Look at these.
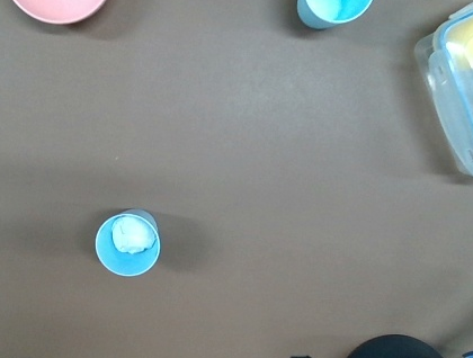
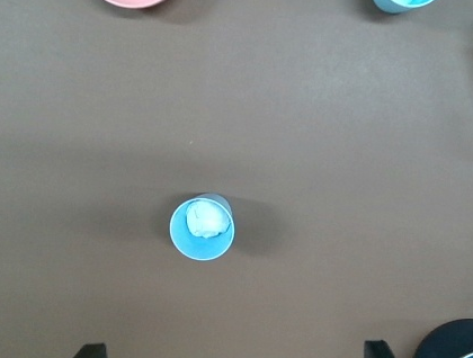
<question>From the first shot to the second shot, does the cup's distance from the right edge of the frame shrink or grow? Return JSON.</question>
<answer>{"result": "shrink"}</answer>
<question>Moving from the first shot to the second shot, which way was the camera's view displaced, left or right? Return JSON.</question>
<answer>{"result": "left"}</answer>
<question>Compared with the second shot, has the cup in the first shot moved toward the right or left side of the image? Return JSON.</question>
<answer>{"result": "left"}</answer>
